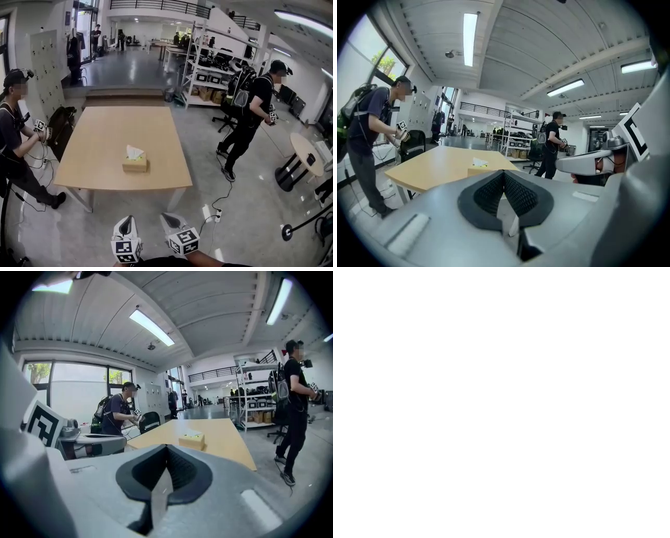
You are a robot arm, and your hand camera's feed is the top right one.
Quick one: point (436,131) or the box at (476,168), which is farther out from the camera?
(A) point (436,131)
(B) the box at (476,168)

A

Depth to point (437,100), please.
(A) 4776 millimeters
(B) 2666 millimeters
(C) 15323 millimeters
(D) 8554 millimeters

B

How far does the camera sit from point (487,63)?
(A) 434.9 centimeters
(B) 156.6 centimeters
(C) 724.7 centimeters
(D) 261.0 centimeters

B

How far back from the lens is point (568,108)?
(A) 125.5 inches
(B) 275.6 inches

A

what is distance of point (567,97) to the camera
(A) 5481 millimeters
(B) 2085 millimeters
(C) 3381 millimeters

B

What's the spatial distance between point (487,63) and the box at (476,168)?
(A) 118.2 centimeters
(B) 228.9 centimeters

B

